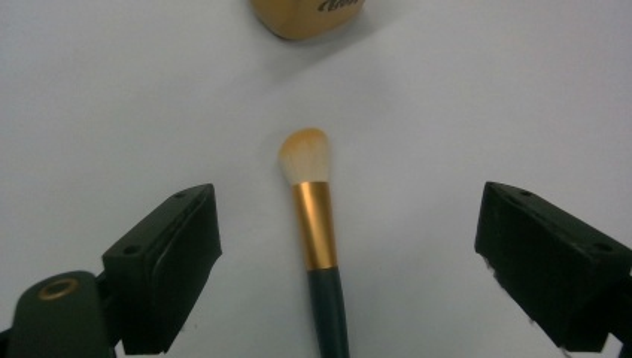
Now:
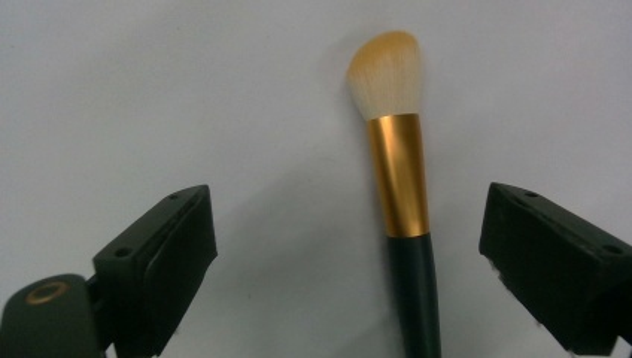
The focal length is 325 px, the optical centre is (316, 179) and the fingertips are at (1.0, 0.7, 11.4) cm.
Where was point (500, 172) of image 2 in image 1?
[389, 222]
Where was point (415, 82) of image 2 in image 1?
[324, 161]
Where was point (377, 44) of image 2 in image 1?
[298, 135]
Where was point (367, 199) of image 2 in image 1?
[292, 244]
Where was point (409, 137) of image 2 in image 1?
[321, 198]
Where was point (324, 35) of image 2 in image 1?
[263, 127]
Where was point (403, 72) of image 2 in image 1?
[315, 153]
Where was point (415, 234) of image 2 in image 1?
[327, 266]
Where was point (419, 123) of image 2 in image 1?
[329, 188]
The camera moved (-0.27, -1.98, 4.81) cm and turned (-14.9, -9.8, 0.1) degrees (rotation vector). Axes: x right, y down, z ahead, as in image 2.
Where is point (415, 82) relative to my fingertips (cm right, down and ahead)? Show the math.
Match in image 1: (324, 161)
Lens distortion: small
Without the rotation = (324, 161) rotated by (14.9, 9.8, -0.1) degrees = (382, 71)
Shift in x = 382 − 415 = -33 px
Pixels from centre = 382 − 316 = 66 px
Depth = (focal length × move right − pixels from centre × move ahead) ÷ shift = (325 × (-0.27) − 66 × 4.81) ÷ (-33) = (-87.75 − 317.46) ÷ (-33) = -405.21 ÷ (-33) = 12.3 cm
Right of the camera = (x − centre x) × depth ÷ focal length = (415 − 316) × 12.3 ÷ 325 = 3.7 cm
Down from the camera = (y − centre y) × depth ÷ focal length = (82 − 179) × 12.3 ÷ 325 = -3.7 cm
Offset = (right, down, depth) − fingertips = (3.7, -3.7, 12.3) − (1.0, 0.7, 11.4) = (2.7, -4.4, 0.9) cm
Would the fingertips close on that exact spot? no
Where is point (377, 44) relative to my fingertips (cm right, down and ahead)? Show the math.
Match in image 1: (298, 135)
Lens distortion: small
Without the rotation = (298, 135) rotated by (14.9, 9.8, -0.1) degrees = (355, 43)
Shift in x = 355 − 377 = -22 px
Pixels from centre = 355 − 316 = 39 px
Depth = (focal length × move right − pixels from centre × move ahead) ÷ shift = (325 × (-0.27) − 39 × 4.81) ÷ (-22) = (-87.75 − 187.59) ÷ (-22) = -275.34 ÷ (-22) = 12.5 cm
Right of the camera = (x − centre x) × depth ÷ focal length = (377 − 316) × 12.5 ÷ 325 = 2.3 cm
Down from the camera = (y − centre y) × depth ÷ focal length = (44 − 179) × 12.5 ÷ 325 = -5.2 cm
Offset = (right, down, depth) − fingertips = (2.3, -5.2, 12.5) − (1.0, 0.7, 11.4) = (1.3, -5.9, 1.1) cm
Would the fingertips close on that exact spot? no
